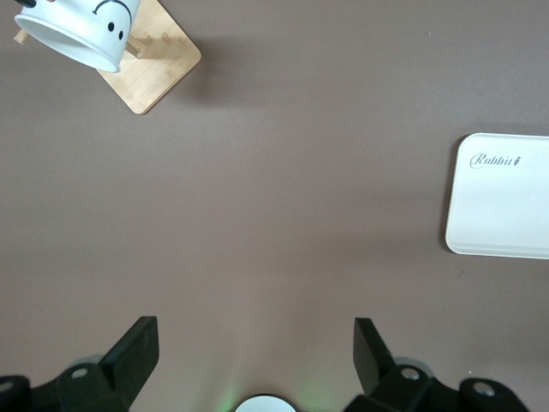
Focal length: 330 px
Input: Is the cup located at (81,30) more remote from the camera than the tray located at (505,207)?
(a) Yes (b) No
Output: b
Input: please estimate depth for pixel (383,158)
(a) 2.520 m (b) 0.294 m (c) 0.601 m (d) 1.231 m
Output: c
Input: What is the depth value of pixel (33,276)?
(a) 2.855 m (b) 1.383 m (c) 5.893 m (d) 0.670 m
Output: d
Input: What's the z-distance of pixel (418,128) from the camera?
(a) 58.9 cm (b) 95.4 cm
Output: a
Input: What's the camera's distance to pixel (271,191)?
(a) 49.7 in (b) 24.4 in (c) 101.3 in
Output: b
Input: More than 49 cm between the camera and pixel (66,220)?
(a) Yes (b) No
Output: a
